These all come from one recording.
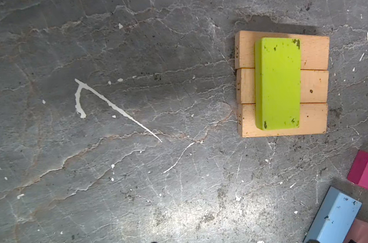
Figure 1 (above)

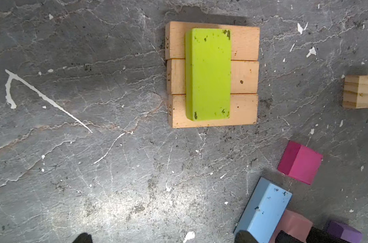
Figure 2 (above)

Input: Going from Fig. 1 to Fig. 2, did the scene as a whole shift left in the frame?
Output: yes
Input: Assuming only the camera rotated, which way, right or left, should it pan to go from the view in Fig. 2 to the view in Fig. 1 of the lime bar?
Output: left
